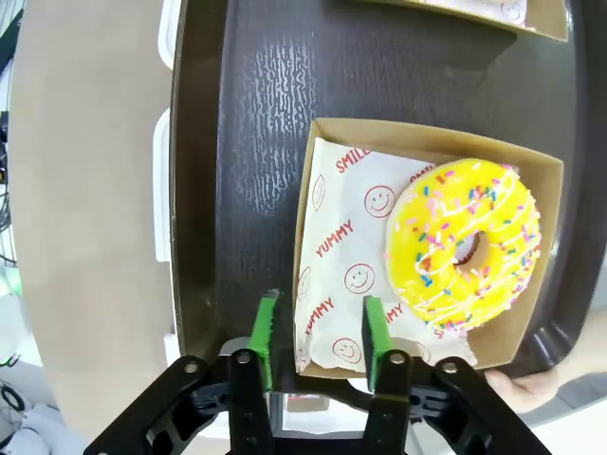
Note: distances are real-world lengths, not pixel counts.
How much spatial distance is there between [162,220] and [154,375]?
0.242 metres

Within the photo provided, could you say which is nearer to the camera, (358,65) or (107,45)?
(358,65)

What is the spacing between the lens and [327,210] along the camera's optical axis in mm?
162

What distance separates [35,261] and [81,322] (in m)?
0.112

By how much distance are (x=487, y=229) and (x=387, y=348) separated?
8.9 centimetres

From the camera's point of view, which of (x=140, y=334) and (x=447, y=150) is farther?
(x=140, y=334)

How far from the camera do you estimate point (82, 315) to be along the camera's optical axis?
1.337 feet

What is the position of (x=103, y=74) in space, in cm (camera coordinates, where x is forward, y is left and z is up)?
(33.3, 24.0, 19.3)

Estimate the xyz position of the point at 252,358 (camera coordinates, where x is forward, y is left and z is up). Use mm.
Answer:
(103, 16, -39)

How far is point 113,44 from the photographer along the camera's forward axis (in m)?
0.324

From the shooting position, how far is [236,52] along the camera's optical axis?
17.4 centimetres

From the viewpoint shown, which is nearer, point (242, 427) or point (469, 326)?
point (242, 427)

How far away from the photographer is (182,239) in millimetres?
169

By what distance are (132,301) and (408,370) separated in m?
0.405

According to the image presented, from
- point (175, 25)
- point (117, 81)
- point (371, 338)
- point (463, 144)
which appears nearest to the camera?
point (371, 338)

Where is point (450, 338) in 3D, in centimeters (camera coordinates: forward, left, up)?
(18.0, -8.5, -6.0)

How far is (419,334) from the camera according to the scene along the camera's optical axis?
0.586 ft

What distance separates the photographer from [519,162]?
166mm

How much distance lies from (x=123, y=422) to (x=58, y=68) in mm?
451

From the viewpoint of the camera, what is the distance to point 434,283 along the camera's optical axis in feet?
0.531

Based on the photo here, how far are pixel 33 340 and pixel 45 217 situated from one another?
39.0cm

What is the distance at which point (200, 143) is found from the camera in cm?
17.1

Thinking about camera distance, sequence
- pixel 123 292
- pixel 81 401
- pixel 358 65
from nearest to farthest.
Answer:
1. pixel 358 65
2. pixel 123 292
3. pixel 81 401
